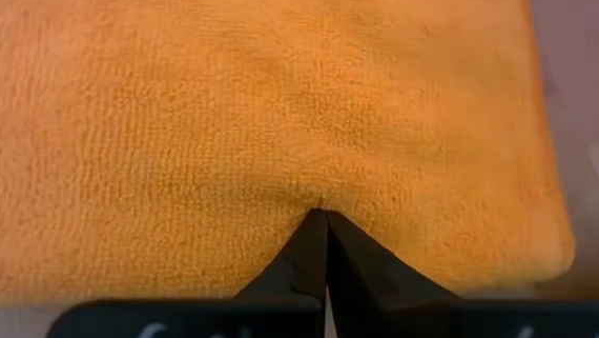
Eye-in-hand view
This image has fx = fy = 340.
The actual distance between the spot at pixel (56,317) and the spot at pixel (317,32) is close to 11cm.
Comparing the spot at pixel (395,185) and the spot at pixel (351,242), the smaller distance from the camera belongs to the spot at pixel (351,242).
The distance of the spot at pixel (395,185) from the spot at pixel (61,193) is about 10cm.
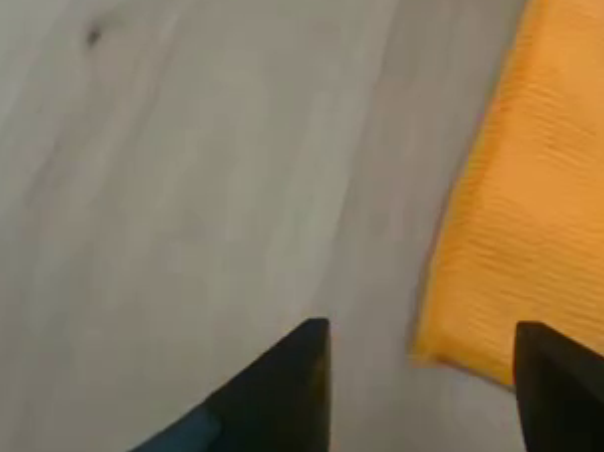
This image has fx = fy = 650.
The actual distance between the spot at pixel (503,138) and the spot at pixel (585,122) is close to 2cm.
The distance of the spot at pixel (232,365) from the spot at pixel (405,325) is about 4cm.
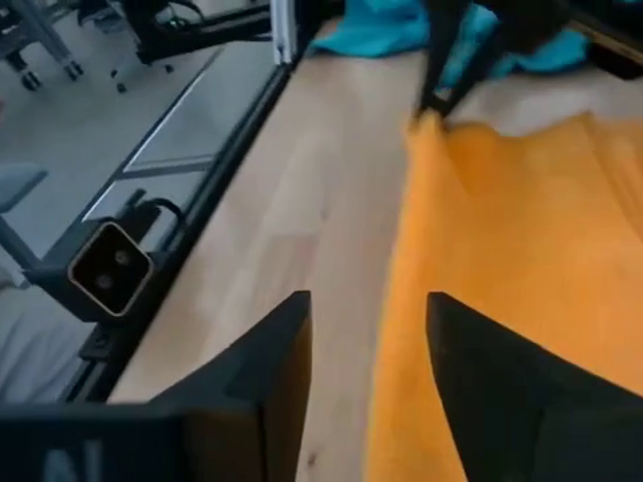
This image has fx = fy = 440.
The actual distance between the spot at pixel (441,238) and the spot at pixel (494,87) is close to 17cm.
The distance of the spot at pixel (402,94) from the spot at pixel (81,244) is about 25cm.
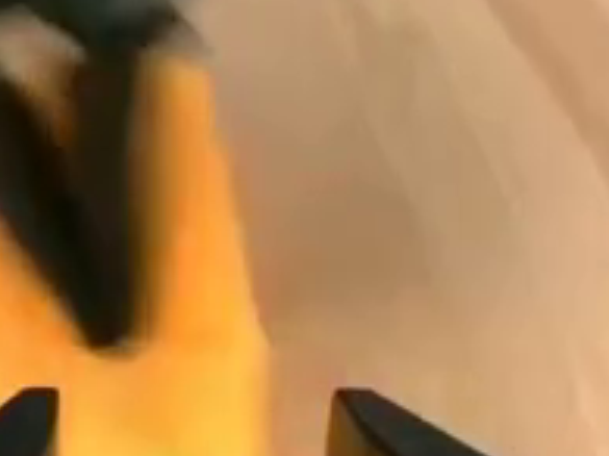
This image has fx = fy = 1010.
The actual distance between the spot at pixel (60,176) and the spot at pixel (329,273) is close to 7cm.
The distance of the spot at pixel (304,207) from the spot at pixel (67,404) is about 8cm.
